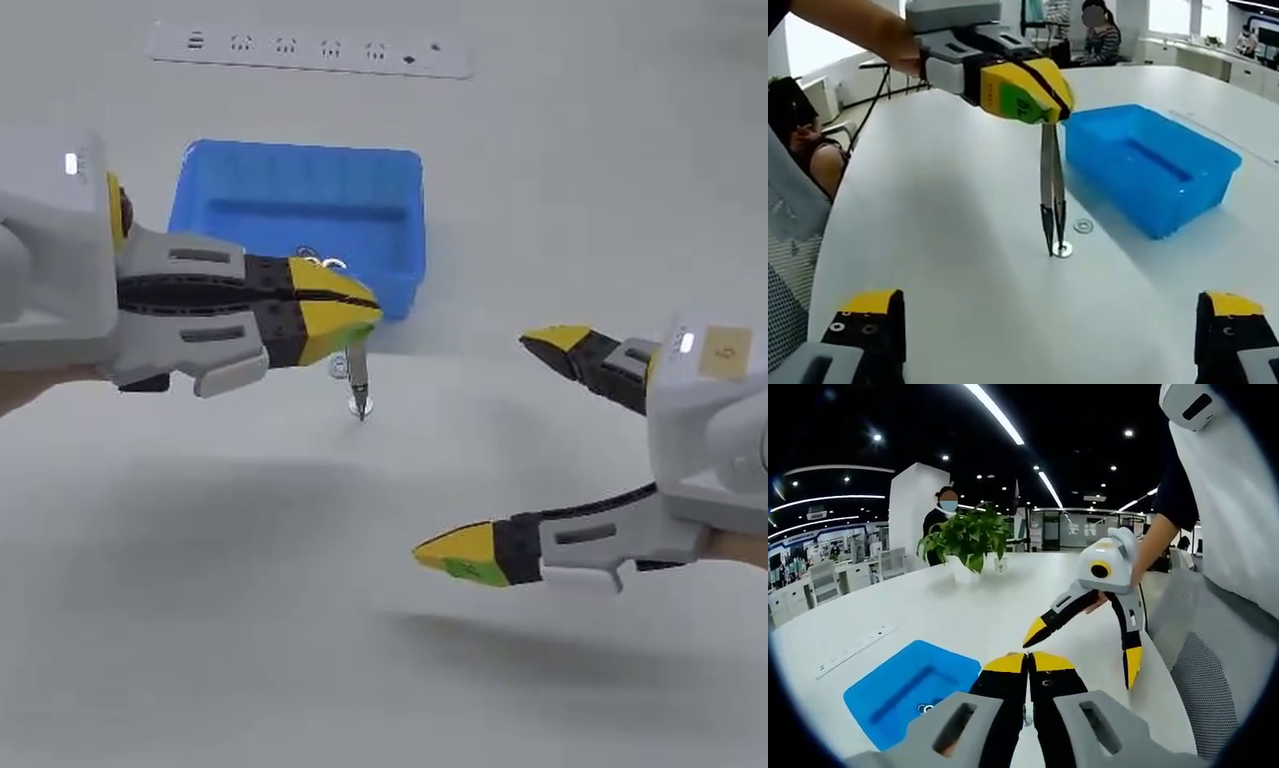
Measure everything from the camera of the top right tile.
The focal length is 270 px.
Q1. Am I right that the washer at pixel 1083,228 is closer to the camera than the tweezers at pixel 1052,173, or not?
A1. no

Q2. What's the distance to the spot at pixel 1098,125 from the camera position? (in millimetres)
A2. 300 millimetres

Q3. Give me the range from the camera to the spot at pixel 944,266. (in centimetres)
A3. 18.9 centimetres

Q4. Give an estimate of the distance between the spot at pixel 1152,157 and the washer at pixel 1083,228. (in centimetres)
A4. 15.0 centimetres

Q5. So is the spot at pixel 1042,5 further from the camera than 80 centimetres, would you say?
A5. yes

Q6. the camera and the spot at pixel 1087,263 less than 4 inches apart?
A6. no

